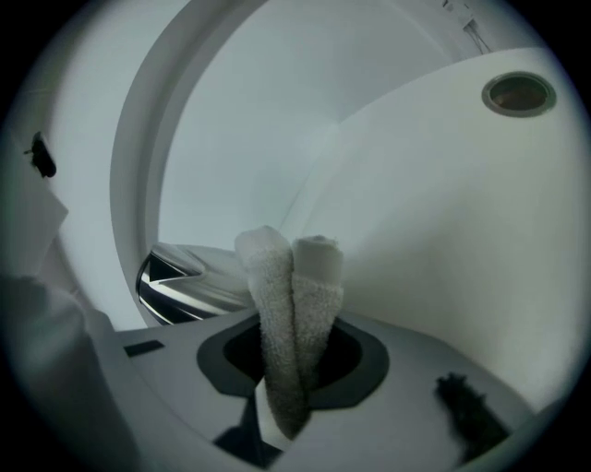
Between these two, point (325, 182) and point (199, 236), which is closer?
point (325, 182)

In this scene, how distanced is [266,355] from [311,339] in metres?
0.03

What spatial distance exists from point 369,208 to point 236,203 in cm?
48.0

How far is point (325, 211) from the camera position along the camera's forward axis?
256 millimetres

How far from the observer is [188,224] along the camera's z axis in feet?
1.69

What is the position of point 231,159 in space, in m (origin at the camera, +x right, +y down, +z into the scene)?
(-0.226, -0.263, 0.428)

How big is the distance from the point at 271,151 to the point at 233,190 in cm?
19.6

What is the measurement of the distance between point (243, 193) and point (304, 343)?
1.686 ft

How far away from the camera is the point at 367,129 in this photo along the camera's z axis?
190 mm

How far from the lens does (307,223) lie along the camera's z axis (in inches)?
12.73

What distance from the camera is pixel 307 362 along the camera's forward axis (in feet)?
0.24

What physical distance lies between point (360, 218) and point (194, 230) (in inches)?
25.12

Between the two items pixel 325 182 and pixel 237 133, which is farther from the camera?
pixel 237 133

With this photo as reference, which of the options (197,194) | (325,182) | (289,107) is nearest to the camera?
(325,182)

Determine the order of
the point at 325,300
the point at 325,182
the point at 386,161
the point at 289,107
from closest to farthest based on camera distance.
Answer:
the point at 325,300 < the point at 386,161 < the point at 325,182 < the point at 289,107

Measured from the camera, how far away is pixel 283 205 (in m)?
0.53

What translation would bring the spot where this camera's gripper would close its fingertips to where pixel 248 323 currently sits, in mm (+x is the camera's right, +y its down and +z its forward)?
(-21, -1, -35)

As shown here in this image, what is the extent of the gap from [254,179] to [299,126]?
0.24 metres

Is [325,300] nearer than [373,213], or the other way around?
[325,300]

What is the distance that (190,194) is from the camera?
460 mm

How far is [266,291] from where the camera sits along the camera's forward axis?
0.08m

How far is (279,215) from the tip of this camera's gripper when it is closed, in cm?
46.6

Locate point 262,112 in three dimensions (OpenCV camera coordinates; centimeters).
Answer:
(-11.0, -40.9, 36.8)

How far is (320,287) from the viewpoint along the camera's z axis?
0.07 meters

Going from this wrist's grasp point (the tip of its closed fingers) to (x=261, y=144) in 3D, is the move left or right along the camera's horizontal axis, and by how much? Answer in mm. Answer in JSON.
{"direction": "left", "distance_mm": 109}

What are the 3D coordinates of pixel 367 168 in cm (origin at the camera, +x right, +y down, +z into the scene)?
(10.2, -9.6, 17.6)

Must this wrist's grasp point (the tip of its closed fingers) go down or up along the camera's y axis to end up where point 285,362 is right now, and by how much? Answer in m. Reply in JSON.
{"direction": "down", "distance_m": 0.028}
